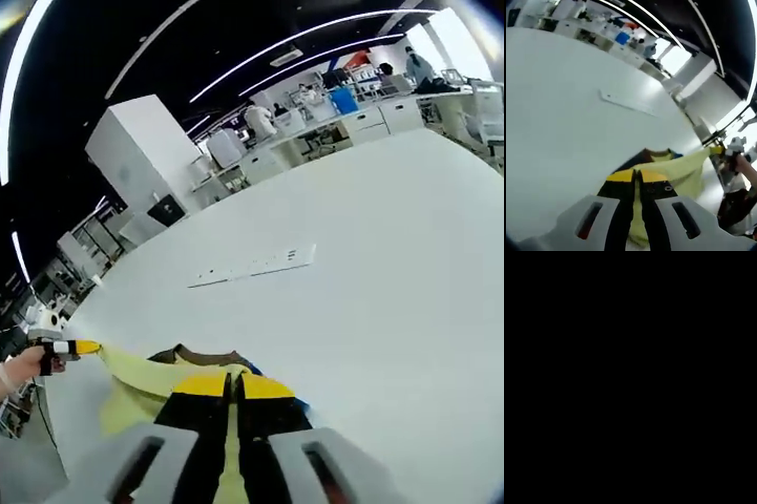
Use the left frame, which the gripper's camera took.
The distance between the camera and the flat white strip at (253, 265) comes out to 425 mm.
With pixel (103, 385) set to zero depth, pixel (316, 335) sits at -115 mm.
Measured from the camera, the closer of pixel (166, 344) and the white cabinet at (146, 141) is pixel (166, 344).
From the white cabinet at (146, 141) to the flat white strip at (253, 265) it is 2779 mm.
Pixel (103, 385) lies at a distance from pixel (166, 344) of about 210 mm.
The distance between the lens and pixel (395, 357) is 158 mm.
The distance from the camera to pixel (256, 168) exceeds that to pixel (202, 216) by 1154 mm.
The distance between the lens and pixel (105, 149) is 2403 mm.
